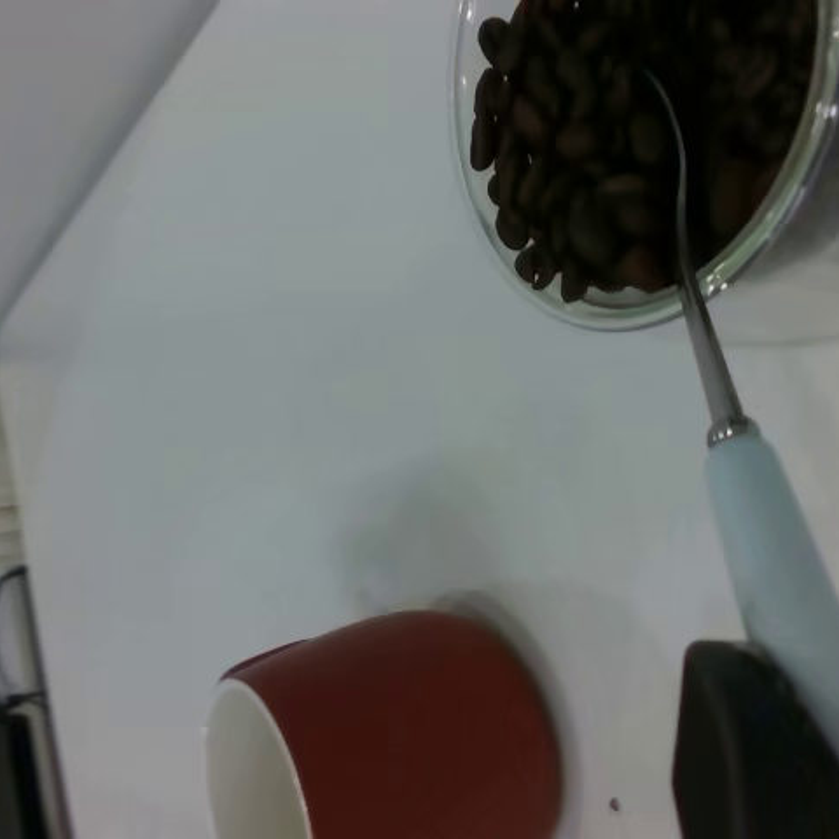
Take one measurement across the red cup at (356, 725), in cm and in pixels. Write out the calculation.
Physical size ≈ 10.7 cm
Edge pixels: (207, 725), (549, 725)
Size in the image = 549 − 207 = 342 px
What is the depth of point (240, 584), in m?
0.53
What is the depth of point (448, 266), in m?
0.35
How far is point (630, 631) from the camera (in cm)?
29.7
